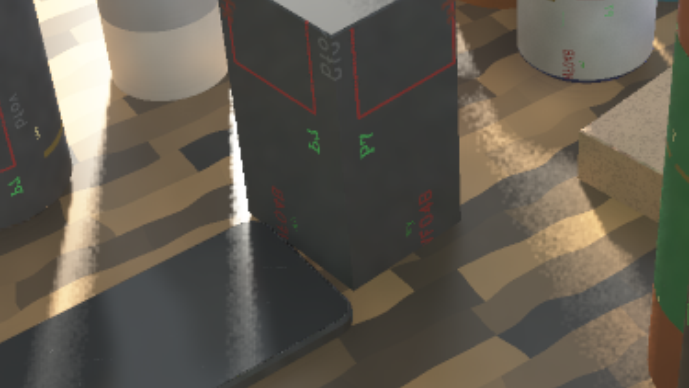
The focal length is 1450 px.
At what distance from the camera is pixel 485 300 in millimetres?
582

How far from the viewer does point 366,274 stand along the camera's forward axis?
1.939 ft

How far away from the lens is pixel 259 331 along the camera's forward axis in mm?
566

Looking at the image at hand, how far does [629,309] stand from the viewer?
573 millimetres
